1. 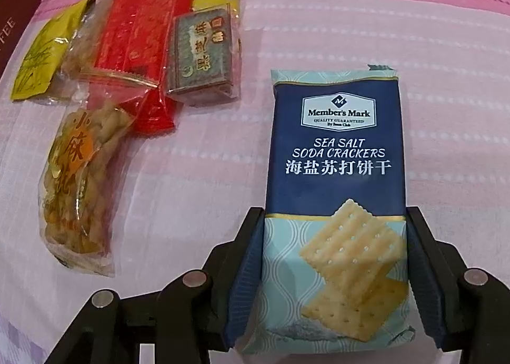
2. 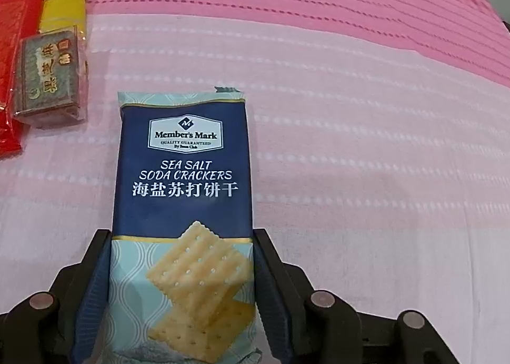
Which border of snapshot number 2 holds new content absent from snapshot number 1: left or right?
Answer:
right
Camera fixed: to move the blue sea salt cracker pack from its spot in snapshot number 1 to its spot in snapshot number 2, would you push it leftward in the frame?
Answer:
yes
